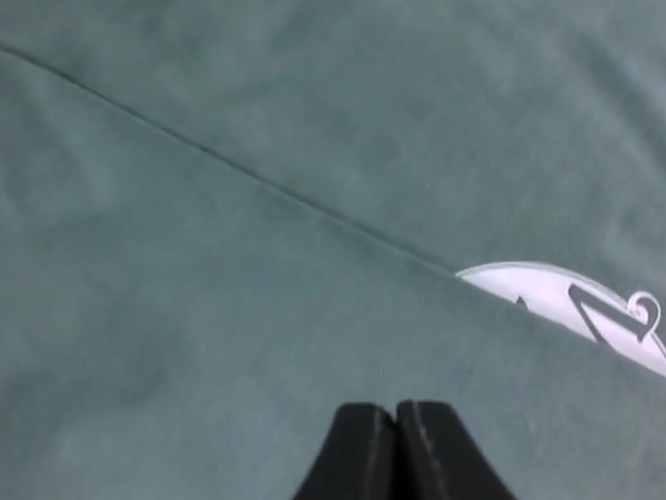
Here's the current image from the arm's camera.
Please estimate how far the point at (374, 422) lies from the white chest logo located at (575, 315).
The distance is about 6.8in.
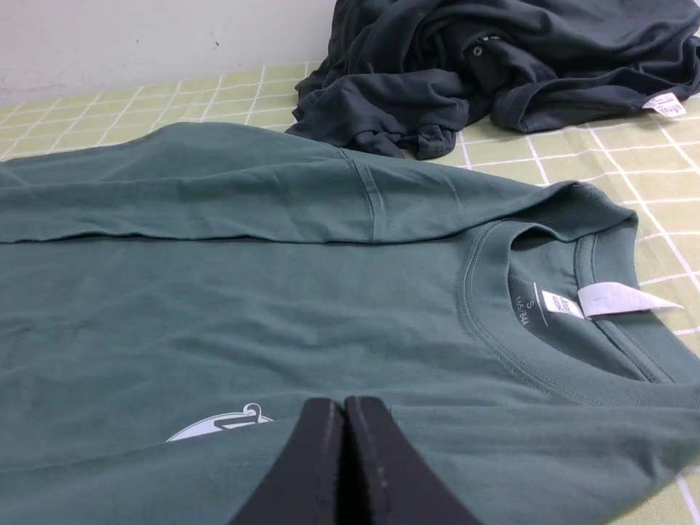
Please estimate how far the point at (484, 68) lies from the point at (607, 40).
The distance is about 3.9in.
